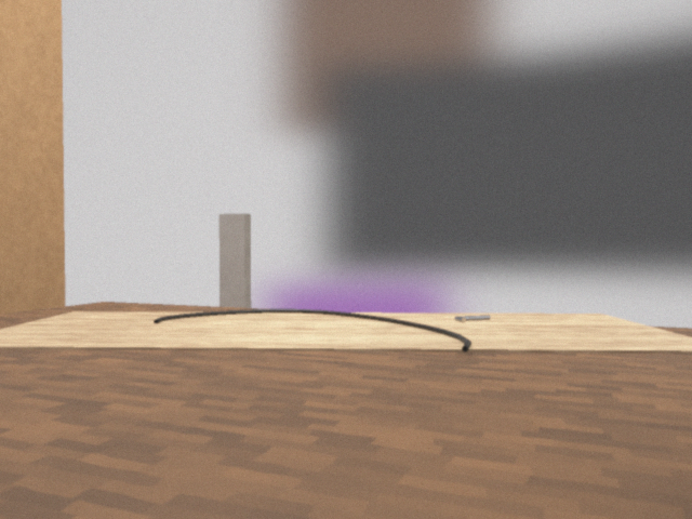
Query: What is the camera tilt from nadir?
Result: 89°
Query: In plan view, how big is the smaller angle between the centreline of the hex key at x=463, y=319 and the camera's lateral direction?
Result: 17°
